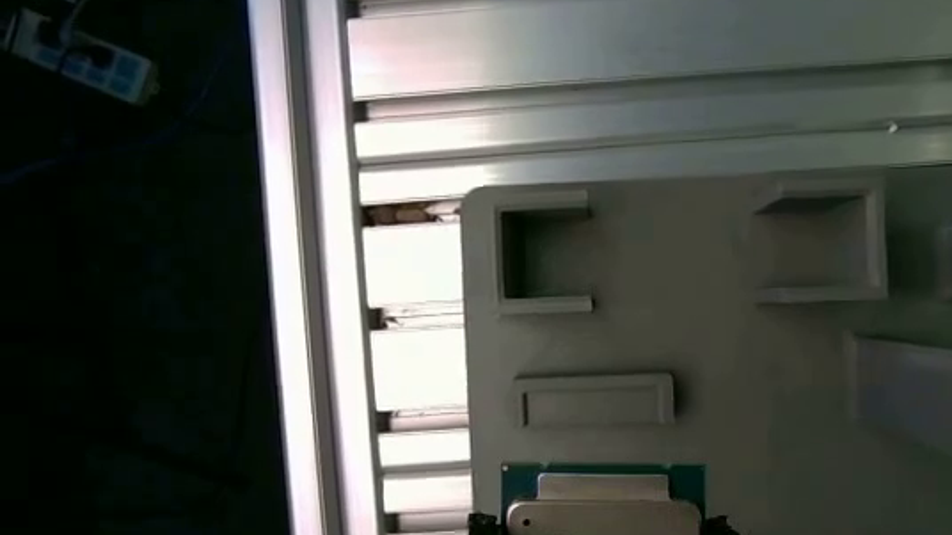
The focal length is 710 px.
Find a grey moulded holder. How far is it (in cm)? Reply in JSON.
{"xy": [814, 224], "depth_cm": 25.8}
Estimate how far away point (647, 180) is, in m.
0.26
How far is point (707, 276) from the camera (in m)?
0.26
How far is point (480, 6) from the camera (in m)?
0.27
